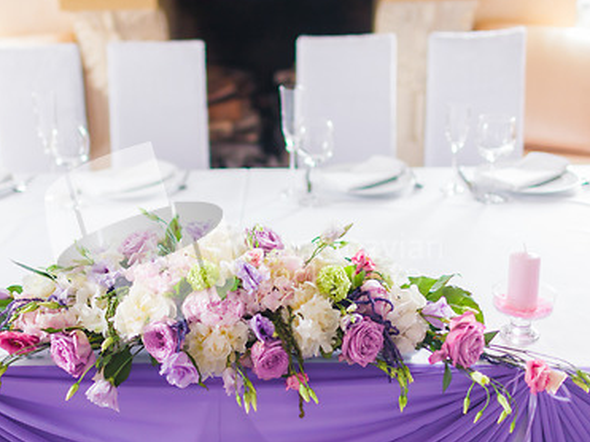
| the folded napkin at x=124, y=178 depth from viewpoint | 266.6 cm |
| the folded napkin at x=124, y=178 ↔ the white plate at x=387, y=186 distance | 64.7 cm |
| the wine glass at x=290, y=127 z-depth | 278.9 cm |
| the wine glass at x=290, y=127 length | 26.9 cm |
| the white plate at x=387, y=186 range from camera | 282.8 cm |
